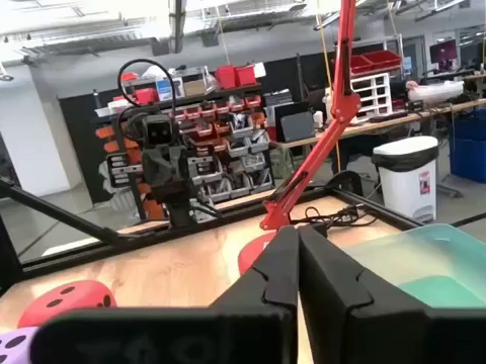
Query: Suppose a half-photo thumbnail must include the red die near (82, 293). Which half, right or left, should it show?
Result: left
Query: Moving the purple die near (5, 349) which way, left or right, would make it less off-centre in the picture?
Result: right
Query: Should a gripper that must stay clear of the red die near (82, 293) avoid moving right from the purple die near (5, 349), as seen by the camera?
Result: yes
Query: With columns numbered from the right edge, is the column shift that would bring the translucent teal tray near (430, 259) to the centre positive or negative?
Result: positive
